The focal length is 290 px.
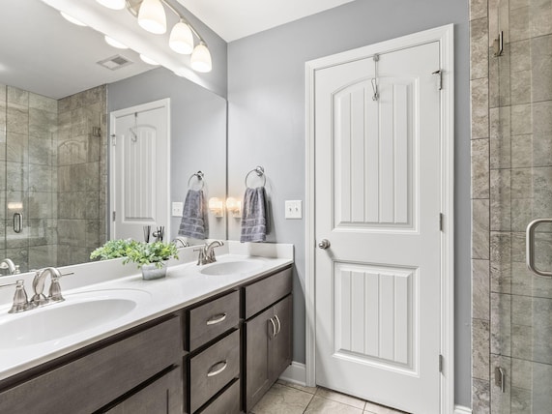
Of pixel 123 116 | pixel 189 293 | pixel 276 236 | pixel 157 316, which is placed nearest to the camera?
pixel 157 316

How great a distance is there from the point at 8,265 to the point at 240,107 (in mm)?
1597

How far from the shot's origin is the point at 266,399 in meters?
1.76

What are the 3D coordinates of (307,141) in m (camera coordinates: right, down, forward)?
(0.21, -0.42, 1.86)

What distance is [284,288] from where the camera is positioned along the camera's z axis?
184cm

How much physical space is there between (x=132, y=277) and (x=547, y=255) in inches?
72.1

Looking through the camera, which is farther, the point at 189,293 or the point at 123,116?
the point at 123,116

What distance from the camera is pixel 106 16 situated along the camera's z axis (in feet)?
4.79

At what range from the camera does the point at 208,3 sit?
183 centimetres

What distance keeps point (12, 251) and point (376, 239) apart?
169cm

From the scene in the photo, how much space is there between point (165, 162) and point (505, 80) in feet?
5.99

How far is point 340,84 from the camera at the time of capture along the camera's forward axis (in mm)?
1770

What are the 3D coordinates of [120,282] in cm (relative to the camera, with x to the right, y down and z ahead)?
(-75, 37, 143)

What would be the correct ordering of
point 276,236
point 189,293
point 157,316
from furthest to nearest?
point 276,236, point 189,293, point 157,316

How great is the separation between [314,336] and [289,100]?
5.14 ft

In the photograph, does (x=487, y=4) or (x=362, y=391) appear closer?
(x=487, y=4)

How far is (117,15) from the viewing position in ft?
4.95

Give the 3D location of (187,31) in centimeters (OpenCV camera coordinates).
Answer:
(-51, -101, 168)

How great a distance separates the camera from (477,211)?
1.42m

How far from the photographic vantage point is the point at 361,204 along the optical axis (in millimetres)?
1715

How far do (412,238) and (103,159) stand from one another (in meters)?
1.66

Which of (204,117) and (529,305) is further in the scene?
(204,117)

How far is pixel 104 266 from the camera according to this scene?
145cm
